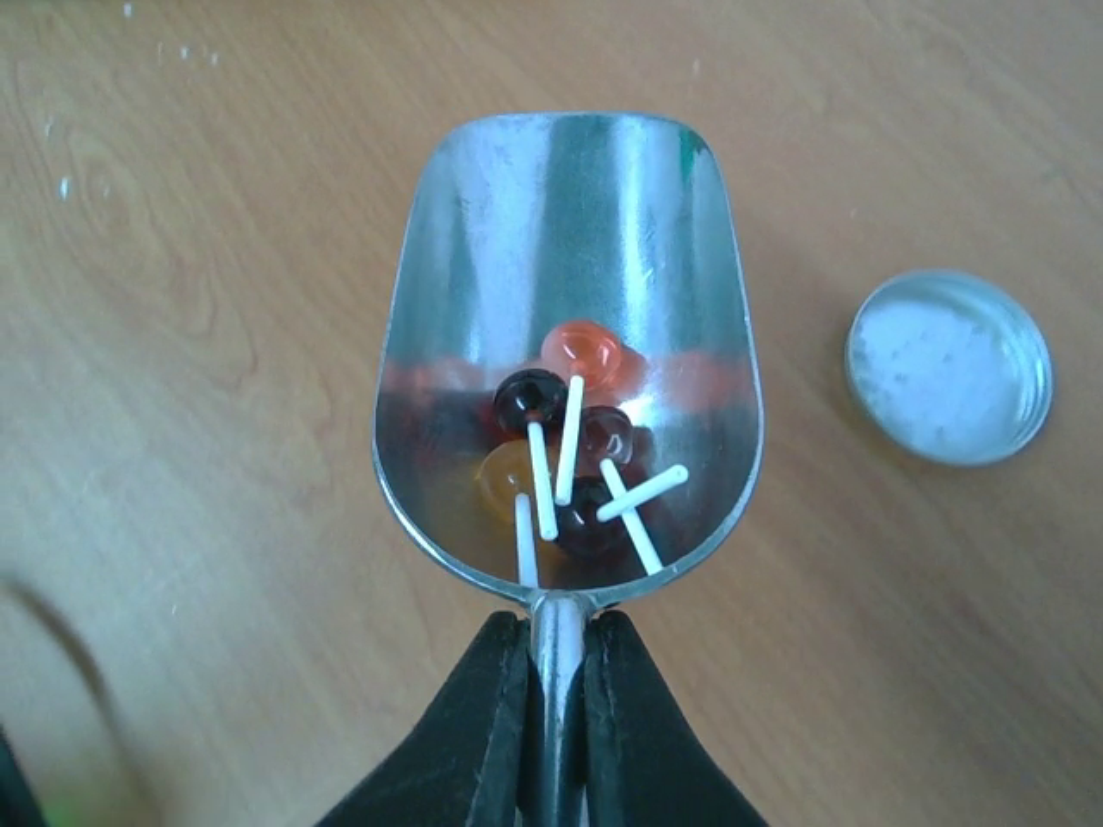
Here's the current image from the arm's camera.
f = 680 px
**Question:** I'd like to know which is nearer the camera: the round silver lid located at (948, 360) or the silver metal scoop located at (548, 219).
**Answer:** the silver metal scoop

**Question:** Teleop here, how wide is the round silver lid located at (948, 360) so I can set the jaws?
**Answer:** 0.087 m

